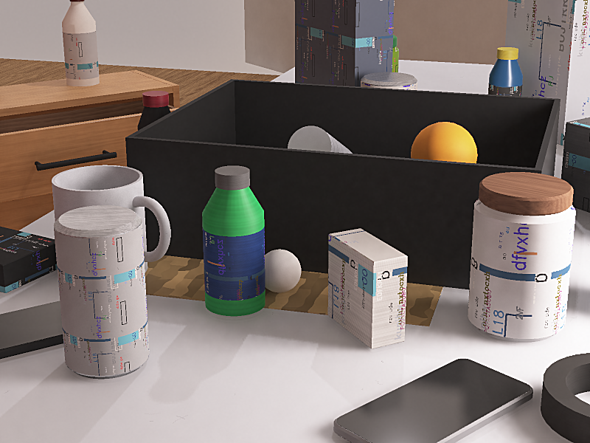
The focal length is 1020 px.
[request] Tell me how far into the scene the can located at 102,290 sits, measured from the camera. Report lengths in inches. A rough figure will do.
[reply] It's about 30 inches away.
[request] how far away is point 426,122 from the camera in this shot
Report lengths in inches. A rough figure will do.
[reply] Its depth is about 48 inches.
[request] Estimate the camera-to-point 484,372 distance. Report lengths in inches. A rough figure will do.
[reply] It's 31 inches away.
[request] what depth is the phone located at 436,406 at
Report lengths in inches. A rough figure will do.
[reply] Close to 29 inches.
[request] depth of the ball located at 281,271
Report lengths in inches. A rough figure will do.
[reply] It's 36 inches away.
